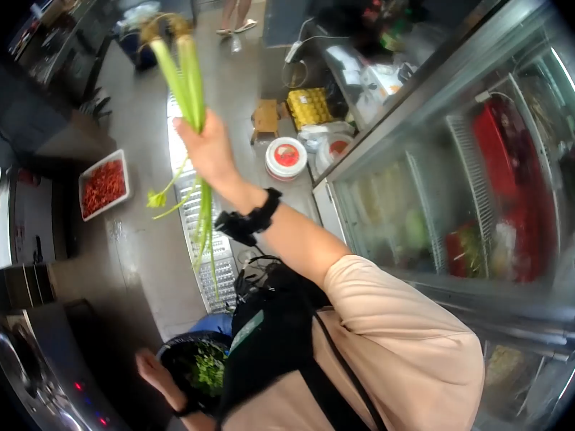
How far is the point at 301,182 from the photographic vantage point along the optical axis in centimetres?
156.3

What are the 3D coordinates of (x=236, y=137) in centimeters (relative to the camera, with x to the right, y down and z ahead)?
(-39.4, -59.8, 160.5)

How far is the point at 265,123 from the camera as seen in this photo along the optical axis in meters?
1.35

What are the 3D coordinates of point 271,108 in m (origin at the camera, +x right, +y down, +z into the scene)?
(-0.113, -0.721, 1.363)

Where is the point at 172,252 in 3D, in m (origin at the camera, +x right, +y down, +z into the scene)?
(-0.801, 0.260, 1.373)

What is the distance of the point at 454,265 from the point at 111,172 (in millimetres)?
2135

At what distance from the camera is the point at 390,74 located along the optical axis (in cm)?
52.2

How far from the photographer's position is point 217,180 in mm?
264

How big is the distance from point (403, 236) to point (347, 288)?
28.22 inches

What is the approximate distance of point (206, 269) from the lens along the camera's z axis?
1.39 meters

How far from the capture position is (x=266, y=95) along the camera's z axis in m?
1.32

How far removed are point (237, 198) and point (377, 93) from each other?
21.41 inches

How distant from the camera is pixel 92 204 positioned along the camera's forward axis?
1.23 meters

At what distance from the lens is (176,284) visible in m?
1.37

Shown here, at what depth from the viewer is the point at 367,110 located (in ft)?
2.19

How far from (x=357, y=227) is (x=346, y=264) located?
820mm

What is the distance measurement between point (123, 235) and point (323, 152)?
1585mm
